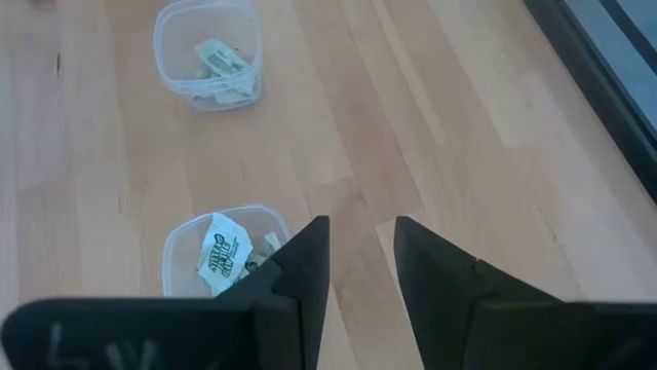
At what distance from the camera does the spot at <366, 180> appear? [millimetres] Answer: Around 287 mm
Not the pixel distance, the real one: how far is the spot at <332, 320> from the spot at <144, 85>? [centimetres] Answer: Around 27.2 cm
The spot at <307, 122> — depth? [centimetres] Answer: Around 30.4 cm
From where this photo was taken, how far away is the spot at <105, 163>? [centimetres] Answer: Around 28.8 cm
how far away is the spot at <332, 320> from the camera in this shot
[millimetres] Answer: Around 250 mm
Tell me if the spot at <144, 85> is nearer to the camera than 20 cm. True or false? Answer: False
